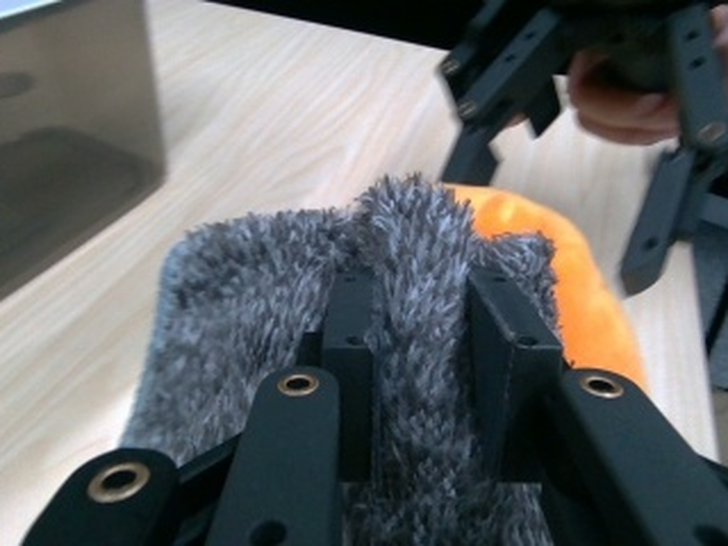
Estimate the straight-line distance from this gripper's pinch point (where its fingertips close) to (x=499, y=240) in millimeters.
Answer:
27

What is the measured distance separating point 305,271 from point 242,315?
18 mm

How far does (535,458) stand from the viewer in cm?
7.7

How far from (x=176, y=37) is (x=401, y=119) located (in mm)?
249

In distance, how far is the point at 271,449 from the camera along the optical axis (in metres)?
0.06

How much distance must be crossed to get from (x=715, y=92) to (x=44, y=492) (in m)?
0.26

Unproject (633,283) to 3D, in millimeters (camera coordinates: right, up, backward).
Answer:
(76, -3, -137)

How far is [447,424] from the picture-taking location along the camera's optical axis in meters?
0.09

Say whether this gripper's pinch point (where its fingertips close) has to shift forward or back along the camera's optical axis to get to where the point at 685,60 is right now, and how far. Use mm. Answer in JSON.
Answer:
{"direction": "forward", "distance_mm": 31}

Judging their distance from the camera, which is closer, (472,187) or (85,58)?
(472,187)

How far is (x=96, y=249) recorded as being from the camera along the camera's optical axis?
271 mm

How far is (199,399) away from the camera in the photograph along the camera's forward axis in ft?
0.34

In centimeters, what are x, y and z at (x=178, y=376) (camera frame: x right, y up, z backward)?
(-4.1, -2.3, -11.0)

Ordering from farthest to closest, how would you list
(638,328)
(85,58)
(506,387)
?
(638,328) → (85,58) → (506,387)

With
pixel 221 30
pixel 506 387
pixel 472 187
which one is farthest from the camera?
pixel 221 30

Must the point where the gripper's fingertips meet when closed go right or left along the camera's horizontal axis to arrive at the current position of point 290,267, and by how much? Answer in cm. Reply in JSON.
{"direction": "left", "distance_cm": 3.0}

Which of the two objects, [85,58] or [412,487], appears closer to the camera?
[412,487]

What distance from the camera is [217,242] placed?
12.6 centimetres

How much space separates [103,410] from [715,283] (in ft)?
4.79

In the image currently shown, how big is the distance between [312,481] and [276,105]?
37.7 cm

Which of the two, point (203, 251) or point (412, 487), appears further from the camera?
point (203, 251)

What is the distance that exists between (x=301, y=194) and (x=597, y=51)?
0.605 feet

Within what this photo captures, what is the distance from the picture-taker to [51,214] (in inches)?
9.75

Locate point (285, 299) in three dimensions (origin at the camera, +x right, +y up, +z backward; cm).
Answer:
(-1.8, -0.6, -11.5)

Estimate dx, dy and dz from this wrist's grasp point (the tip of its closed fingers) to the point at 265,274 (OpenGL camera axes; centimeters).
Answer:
(-3.6, 0.7, -0.9)

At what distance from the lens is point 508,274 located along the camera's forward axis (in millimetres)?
110

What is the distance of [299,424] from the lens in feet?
0.20
